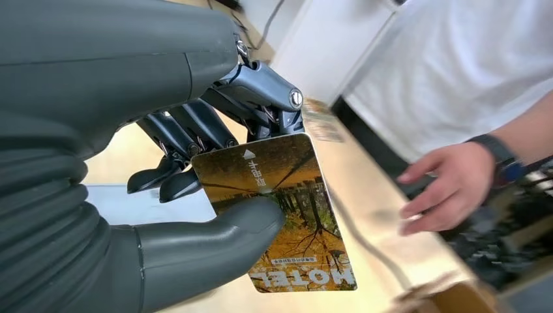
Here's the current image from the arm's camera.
From the camera, how far is the spot at column 280, row 67? Use metres. Round it. Tell me briefly.
Roughly 0.48 metres.
